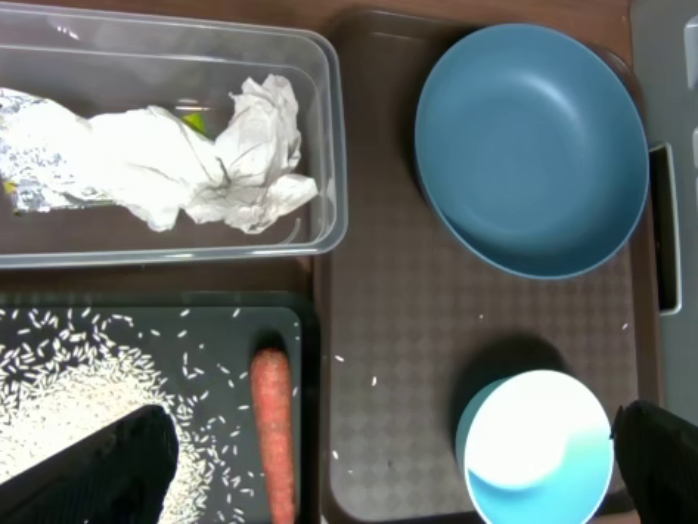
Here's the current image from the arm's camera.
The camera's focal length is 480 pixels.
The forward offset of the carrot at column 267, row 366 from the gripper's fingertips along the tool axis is 18.6 cm.
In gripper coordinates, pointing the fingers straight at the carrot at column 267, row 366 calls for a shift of 8.2 cm to the left and 13.4 cm down.
